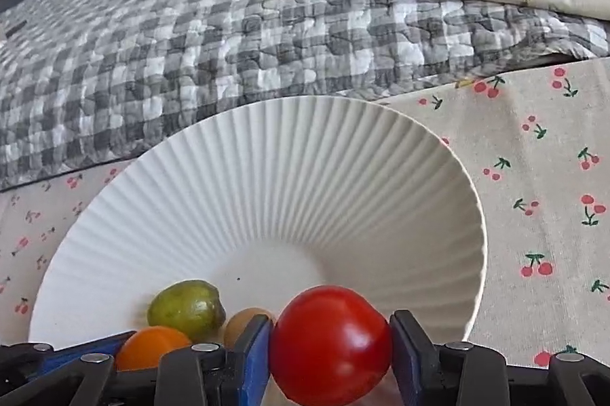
the red tomato located at [330, 351] aperture needed: 3.2 centimetres
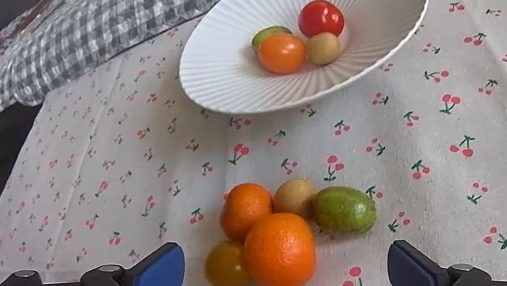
the green fruit located at [340, 208] aperture needed: 3.3 centimetres
